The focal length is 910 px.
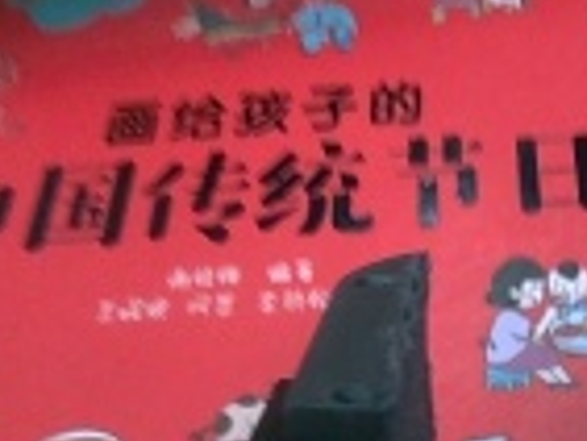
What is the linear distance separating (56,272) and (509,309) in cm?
7.0

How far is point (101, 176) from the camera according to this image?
0.159 meters

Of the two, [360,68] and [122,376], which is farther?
[360,68]

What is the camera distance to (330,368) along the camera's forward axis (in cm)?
7.5

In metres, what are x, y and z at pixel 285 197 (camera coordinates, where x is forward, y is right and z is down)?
(0.148, -0.001, -0.004)

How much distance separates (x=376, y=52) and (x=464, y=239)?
4.4 centimetres

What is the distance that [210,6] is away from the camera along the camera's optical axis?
17.9 centimetres

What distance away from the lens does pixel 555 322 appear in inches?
4.83

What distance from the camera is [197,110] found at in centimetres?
16.3

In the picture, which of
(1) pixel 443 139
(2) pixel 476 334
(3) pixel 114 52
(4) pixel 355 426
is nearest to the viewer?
(4) pixel 355 426

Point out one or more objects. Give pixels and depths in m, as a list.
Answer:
- red book (305, 172): 0.149 m

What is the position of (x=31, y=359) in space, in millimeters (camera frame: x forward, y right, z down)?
(141, -37, 20)

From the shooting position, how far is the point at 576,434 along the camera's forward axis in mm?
113

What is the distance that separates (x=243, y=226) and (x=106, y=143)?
3.2 cm

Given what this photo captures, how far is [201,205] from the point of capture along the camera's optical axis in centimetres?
15.1

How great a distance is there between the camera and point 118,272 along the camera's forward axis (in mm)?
147
